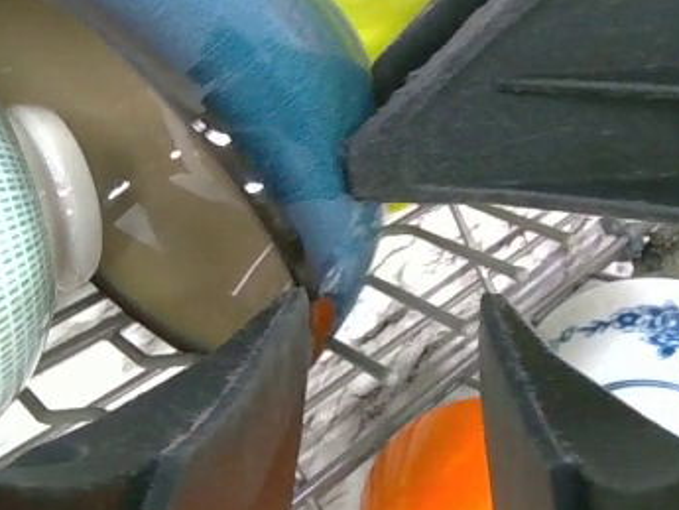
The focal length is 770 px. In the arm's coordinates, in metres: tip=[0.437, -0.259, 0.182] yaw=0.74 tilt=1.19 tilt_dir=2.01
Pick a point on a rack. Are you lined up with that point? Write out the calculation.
Rack: pixel (406, 349)
Spot straight below the gripper: (356, 315)
Gap right in the picture ≈ 0.112 m
Gap up in the picture ≈ 0.001 m
Picture right, in the arm's axes = (cos(yaw), sin(yaw)) = (cos(0.74), sin(0.74)) = (0.738, 0.674)
Picture up, in the arm's axes = (-sin(yaw), cos(yaw)) = (-0.674, 0.738)
Move = gap right × picture right + gap up × picture up = 0.112 × (0.738, 0.674) + 0.001 × (-0.674, 0.738) = (0.082, 0.076) m
Target = tip + move = (0.437, -0.259) + (0.082, 0.076) = (0.519, -0.183) m
Length of the move = √(0.082² + 0.076²) = 0.112 m
Lined up (within 0.02 m)? 0.112 ≥ 0.02, so no
